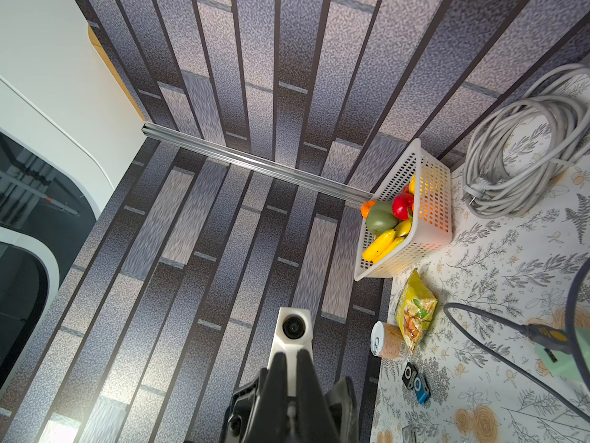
Of the two, the point at 410,33 and the point at 216,43, which is closest to the camera? -> the point at 410,33
Camera distance of the point at 14,424? -> 24.0 inches
how far the point at 371,321 from the point at 410,33 -> 27.0 inches
Could you estimate how far the point at 209,181 is from the camera? -> 34.6 inches
